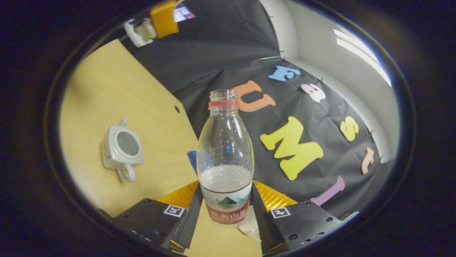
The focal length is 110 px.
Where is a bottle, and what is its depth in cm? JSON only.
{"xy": [225, 164], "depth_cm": 9.7}
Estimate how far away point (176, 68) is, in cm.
80.8
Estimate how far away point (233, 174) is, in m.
0.10
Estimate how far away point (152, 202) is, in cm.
6.1
